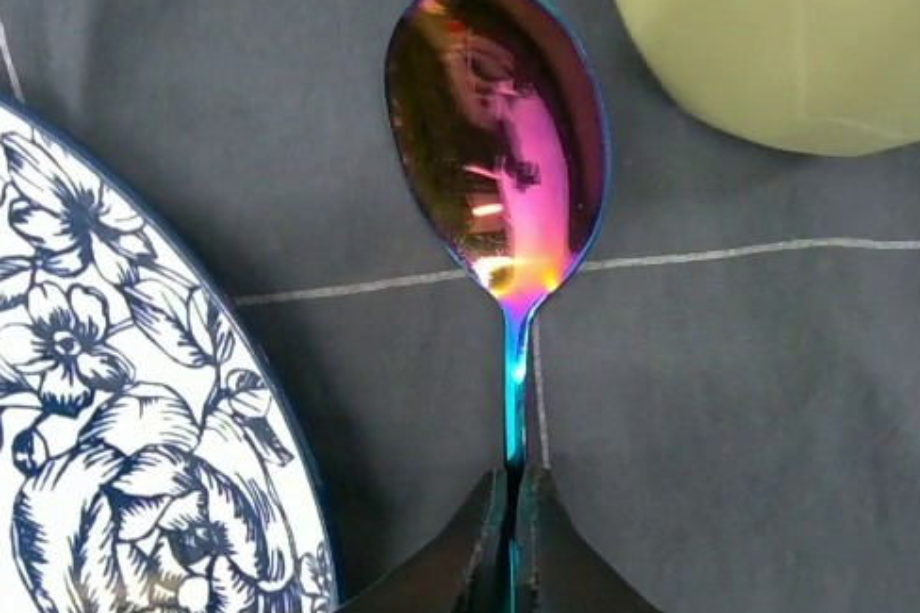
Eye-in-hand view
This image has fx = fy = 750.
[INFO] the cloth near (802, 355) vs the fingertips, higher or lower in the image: higher
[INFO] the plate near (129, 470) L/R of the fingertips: left
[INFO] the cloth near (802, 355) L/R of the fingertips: right
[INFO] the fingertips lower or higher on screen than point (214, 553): higher
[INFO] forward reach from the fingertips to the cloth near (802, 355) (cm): 2
